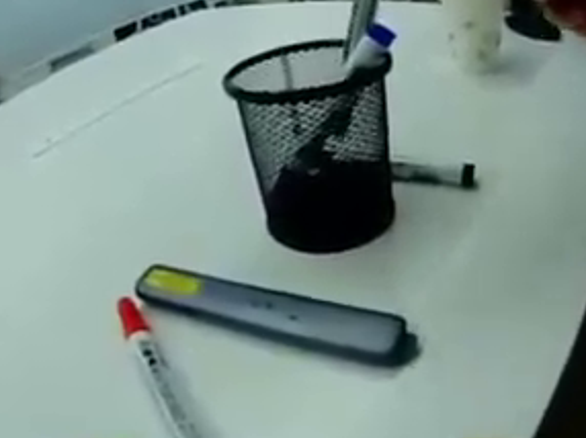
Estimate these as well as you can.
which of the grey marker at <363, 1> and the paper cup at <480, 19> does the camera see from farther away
the paper cup
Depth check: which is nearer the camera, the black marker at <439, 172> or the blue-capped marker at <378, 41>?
the blue-capped marker
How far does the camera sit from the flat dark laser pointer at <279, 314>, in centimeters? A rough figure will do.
20cm
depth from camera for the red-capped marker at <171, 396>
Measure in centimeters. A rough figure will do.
17cm
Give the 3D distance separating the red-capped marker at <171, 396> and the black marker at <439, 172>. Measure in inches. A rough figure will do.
8in
